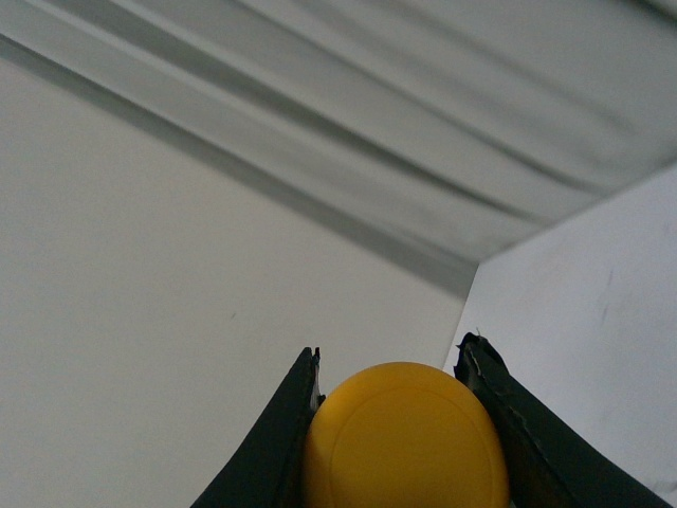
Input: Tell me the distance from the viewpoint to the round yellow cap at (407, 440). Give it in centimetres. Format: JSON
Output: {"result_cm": 7.4}
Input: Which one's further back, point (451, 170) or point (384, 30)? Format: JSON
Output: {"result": "point (451, 170)"}
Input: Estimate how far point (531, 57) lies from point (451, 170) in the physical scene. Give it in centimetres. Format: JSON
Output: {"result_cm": 22.6}
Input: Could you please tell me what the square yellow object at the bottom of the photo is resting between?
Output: The yellow object is actually round rather than square, and it sits between two dark gripper fingers.
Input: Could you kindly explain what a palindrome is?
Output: A palindrome is a word or phrase that reads the same forwards and backwards, such as "level".
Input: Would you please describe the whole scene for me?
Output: The view seems to look up at a corner where plain, pale walls meet a ceiling with long ridges or folds. At the bottom, a round orange-yellow object sits between two dark gripper fingers. The rest of the scene is mostly bare and grey.
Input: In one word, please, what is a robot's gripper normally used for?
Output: Grasping
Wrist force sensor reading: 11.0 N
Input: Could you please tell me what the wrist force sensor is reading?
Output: It reads 11.0 N.
